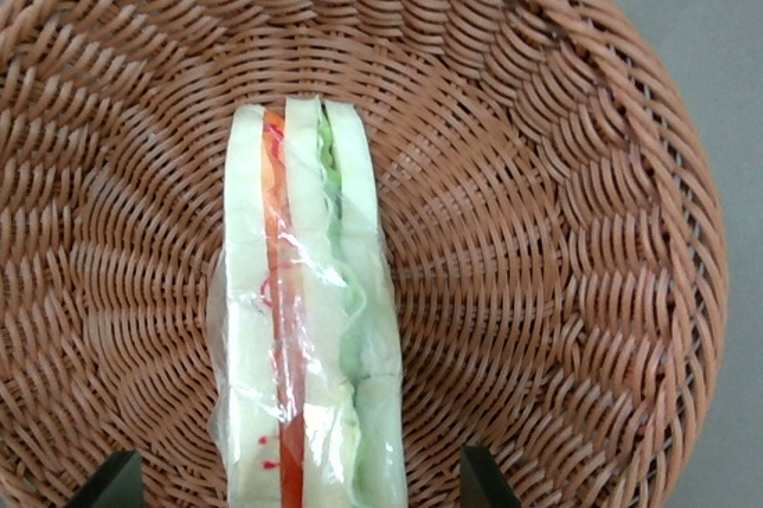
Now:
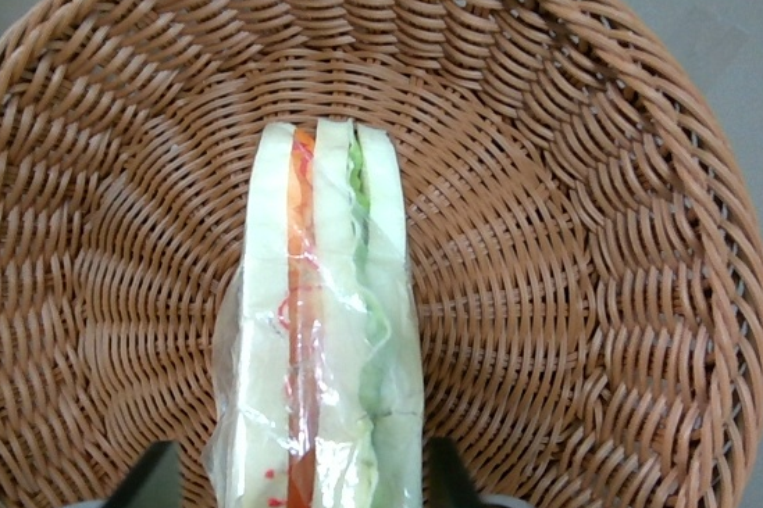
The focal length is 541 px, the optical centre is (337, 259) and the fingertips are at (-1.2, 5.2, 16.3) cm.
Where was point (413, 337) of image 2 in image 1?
[388, 304]
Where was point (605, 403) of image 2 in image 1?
[581, 345]
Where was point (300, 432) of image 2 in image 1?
[288, 401]
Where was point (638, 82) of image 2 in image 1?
[589, 40]
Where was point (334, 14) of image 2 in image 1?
out of view
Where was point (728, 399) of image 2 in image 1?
[688, 334]
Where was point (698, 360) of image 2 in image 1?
[661, 300]
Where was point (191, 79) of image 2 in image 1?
[160, 68]
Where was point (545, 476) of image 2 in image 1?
[531, 417]
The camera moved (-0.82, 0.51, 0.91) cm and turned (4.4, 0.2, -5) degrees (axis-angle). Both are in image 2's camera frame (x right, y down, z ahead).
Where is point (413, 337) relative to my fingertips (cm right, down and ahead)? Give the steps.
Match in image 1: (388, 304)
Lens distortion: small
Corrected for the turn = (388, 304) rotated by (-4.4, -0.2, 5) degrees = (381, 350)
Disparity in x = 381 − 413 = -32 px
Pixels from centre = 381 − 337 = 44 px
Depth = (focal length × move right − pixels from centre × move ahead) / disparity = (541 × (-0.82) − 44 × 0.91) / (-32) = (-443.62 − 40.04) / (-32) = -483.66 / (-32) = 15.1 cm
Right of the camera = (x − centre x) × depth / focal length = (413 − 337) × 15.1 / 541 = 2.1 cm
Down from the camera = (y − centre y) × depth / focal length = (337 − 259) × 15.1 / 541 = 2.2 cm
From the fingertips = (right, down, depth) − fingertips = (2.1, 2.2, 15.1) − (-1.2, 5.2, 16.3) = (3.3, -3.0, -1.2) cm
Would closing now pinch that exact spot? no
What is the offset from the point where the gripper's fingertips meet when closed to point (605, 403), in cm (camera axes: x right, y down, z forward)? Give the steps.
Match in image 1: (581, 345)
Lens distortion: small
Corrected for the turn = (581, 345) rotated by (-4.4, -0.2, 5) degrees = (572, 409)
Disparity in x = 572 − 605 = -33 px
Pixels from centre = 572 − 337 = 235 px
Depth = (focal length × move right − pixels from centre × move ahead) / disparity = (541 × (-0.82) − 235 × 0.91) / (-33) = (-443.62 − 213.85) / (-33) = -657.47 / (-33) = 19.9 cm
Right of the camera = (x − centre x) × depth / focal length = (605 − 337) × 19.9 / 541 = 9.9 cm
Down from the camera = (y − centre y) × depth / focal length = (403 − 259) × 19.9 / 541 = 5.3 cm
From the fingertips = (right, down, depth) − fingertips = (9.9, 5.3, 19.9) − (-1.2, 5.2, 16.3) = (11.1, 0.1, 3.6) cm
Would closing now pinch that exact spot? no
